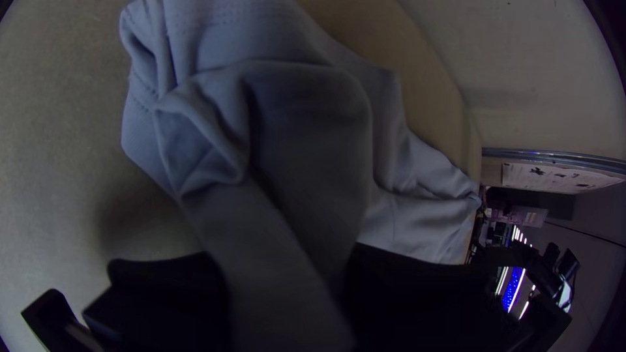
What's the distance to the point at 192,197 from the camera position in centimeters? Leave out the unit.
7.5
What's the distance to the point at 254,26 from the camera position in centimeters? Leave out the unit.
7.7
What's the distance to the point at 348,62 from the camera position in centimeters? Leave out the unit.
12.1
What's the distance to the point at 273,72 from the camera position in centimeters? Leave out the unit.
8.2
What's the distance to the point at 167,25 from the camera position in centimeters? Leave out the unit.
6.1
What's the distance to the point at 156,63 from the camera position in centimeters? Leave out the unit.
6.5
